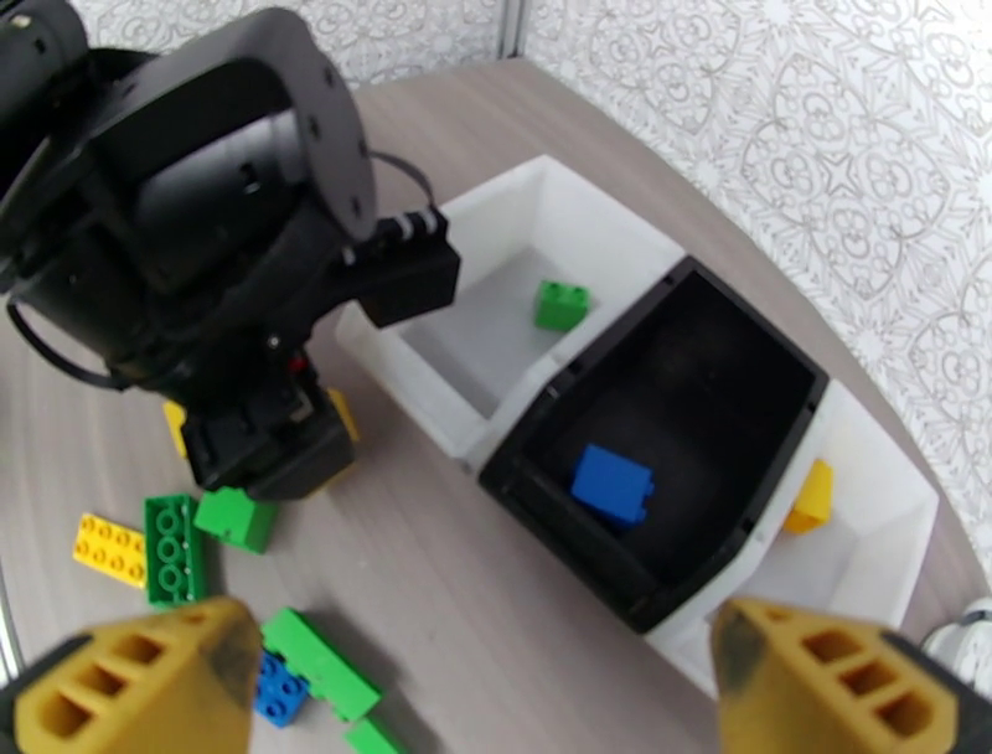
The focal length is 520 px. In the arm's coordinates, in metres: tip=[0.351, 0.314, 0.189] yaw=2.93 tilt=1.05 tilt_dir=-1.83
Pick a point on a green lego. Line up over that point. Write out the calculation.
Green lego: pixel (562, 304)
Going straight down, the gripper lands at: (465, 665)
Offset right in the image ≈ 0.056 m
Offset up in the image ≈ 0.215 m
Image right, in the arm's axes = (cos(yaw), sin(yaw)) = (cos(2.93), sin(2.93)) = (-0.978, 0.210)
Image up, in the arm's axes = (-sin(yaw), cos(yaw)) = (-0.210, -0.978)
Move = offset right · image right + offset up · image up = 0.056 · (-0.978, 0.210) + 0.215 · (-0.210, -0.978) = (-0.100, -0.199) m
Goal = tip + move = (0.351, 0.314) + (-0.100, -0.199) = (0.251, 0.115) m
Distance to move = √((-0.100)² + (-0.199)²) = 0.223 m
Lined up to begin with (within 0.02 m)? 0.223 ≥ 0.02, so no
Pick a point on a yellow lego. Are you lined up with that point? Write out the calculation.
Yellow lego: pixel (812, 496)
Going straight down, the gripper lands at: (465, 665)
Offset right in the image ≈ 0.211 m
Offset up in the image ≈ 0.079 m
Image right, in the arm's axes = (cos(yaw), sin(yaw)) = (cos(2.93), sin(2.93)) = (-0.978, 0.210)
Image up, in the arm's axes = (-sin(yaw), cos(yaw)) = (-0.210, -0.978)
Move = offset right · image right + offset up · image up = 0.211 · (-0.978, 0.210) + 0.079 · (-0.210, -0.978) = (-0.223, -0.033) m
Goal = tip + move = (0.351, 0.314) + (-0.223, -0.033) = (0.128, 0.281) m
Distance to move = √((-0.223)² + (-0.033)²) = 0.225 m
Lined up (within 0.02 m)? 0.225 ≥ 0.02, so no
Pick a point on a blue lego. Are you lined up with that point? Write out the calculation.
Blue lego: pixel (611, 481)
Going straight down, the gripper lands at: (465, 665)
Offset right in the image ≈ 0.073 m
Offset up in the image ≈ 0.092 m
Image right, in the arm's axes = (cos(yaw), sin(yaw)) = (cos(2.93), sin(2.93)) = (-0.978, 0.210)
Image up, in the arm's axes = (-sin(yaw), cos(yaw)) = (-0.210, -0.978)
Move = offset right · image right + offset up · image up = 0.073 · (-0.978, 0.210) + 0.092 · (-0.210, -0.978) = (-0.091, -0.075) m
Goal = tip + move = (0.351, 0.314) + (-0.091, -0.075) = (0.260, 0.239) m
Distance to move = √((-0.091)² + (-0.075)²) = 0.118 m
Lined up (within 0.02 m)? 0.118 ≥ 0.02, so no
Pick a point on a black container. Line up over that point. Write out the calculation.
Black container: pixel (757, 372)
Going straight down, the gripper lands at: (465, 665)
Offset right in the image ≈ 0.176 m
Offset up in the image ≈ 0.157 m
Image right, in the arm's axes = (cos(yaw), sin(yaw)) = (cos(2.93), sin(2.93)) = (-0.978, 0.210)
Image up, in the arm's axes = (-sin(yaw), cos(yaw)) = (-0.210, -0.978)
Move = offset right · image right + offset up · image up = 0.176 · (-0.978, 0.210) + 0.157 · (-0.210, -0.978) = (-0.205, -0.117) m
Goal = tip + move = (0.351, 0.314) + (-0.205, -0.117) = (0.146, 0.197) m
Distance to move = √((-0.205)² + (-0.117)²) = 0.236 m
Lined up to begin with (within 0.02 m)? 0.236 ≥ 0.02, so no
